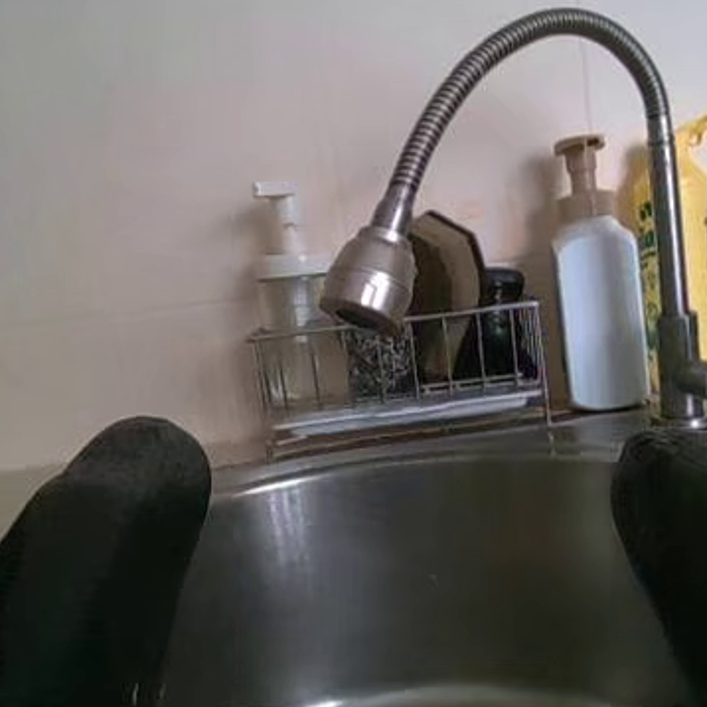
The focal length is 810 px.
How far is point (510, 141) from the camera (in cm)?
58.5
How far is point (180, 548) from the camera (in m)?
0.090
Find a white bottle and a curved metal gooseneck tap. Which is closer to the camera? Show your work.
White bottle: pixel (597, 249), depth: about 53.3 cm
Curved metal gooseneck tap: pixel (368, 289), depth: about 35.2 cm
Compare the depths: 35.2 < 53.3
Closer: curved metal gooseneck tap
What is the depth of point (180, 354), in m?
0.609
